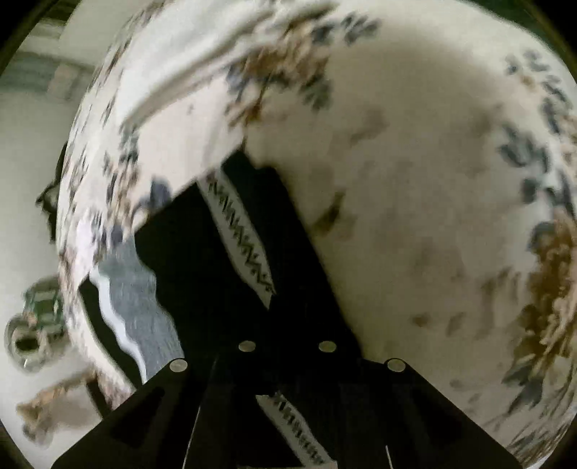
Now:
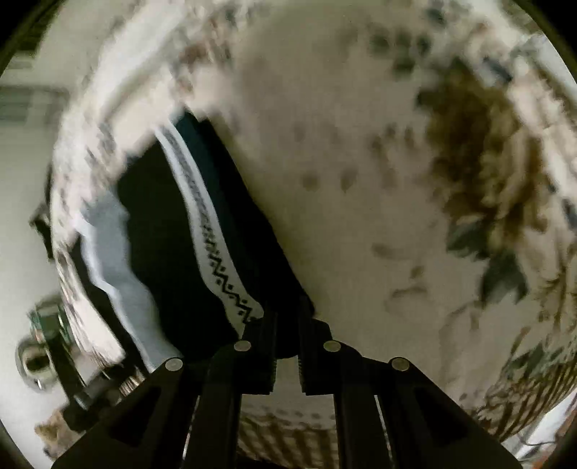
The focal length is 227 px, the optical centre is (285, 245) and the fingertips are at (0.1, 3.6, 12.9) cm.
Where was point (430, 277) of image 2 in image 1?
[481, 402]
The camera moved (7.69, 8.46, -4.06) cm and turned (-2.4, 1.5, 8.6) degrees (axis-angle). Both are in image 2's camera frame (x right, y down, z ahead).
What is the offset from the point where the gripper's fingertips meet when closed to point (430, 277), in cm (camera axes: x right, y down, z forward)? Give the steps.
In image 1: (481, 402)
Lens distortion: too large to triangulate
Estimated depth ~ 15.4 cm
Right of the camera ~ 11.7 cm
Down from the camera ~ 2.6 cm
Offset = (right, down, depth) - fingertips = (11.7, 2.6, 15.4) - (0.1, 3.6, 12.9) = (11.6, -1.0, 2.5) cm
Between the fingers? no
